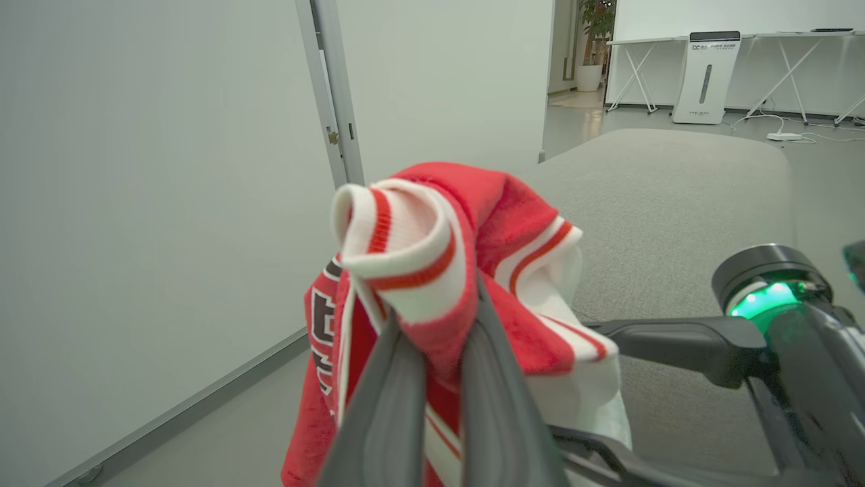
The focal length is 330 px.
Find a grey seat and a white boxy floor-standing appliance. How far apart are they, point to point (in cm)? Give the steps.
Grey seat: at (674, 197), depth ≈ 56.3 cm
White boxy floor-standing appliance: at (713, 46), depth ≈ 252.2 cm
Offset across the image ≈ 231.4 cm
Depth offset = 252.2 - 56.3 = 195.9 cm
Straight-line distance = √(offset across the image² + depth offset²) = √(231.4² + 195.9²) = 303.2 cm
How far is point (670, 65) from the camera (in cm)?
309.4
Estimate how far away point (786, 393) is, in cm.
10.4
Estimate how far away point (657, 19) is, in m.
2.999
